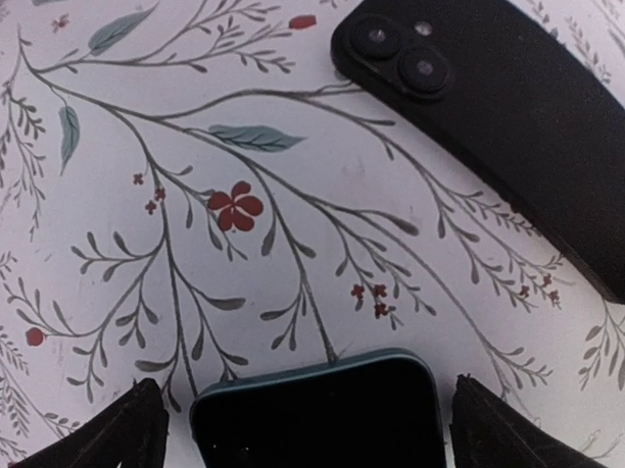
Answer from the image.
Q: Tell me how far into the scene the point at (271, 264) sits, measured from the camera.
A: 10.0 cm
Q: How far do you reckon the point at (480, 67) is from the point at (527, 294)?
A: 7.6 cm
Q: Find the depth of the point at (498, 64).
A: 9.8 cm
Q: How far away does the point at (480, 67) sit from the point where this was shot?
A: 9.8 cm
Q: In this picture, how far from the camera is the point at (47, 9)?
A: 10.9 cm
Q: distance from camera to the point at (197, 132)?
A: 10.3 cm
Q: i need the depth for the point at (350, 377)
A: 9.4 cm
Q: Measure how far the point at (498, 64) and the point at (271, 264) are from each other.
A: 10.1 cm
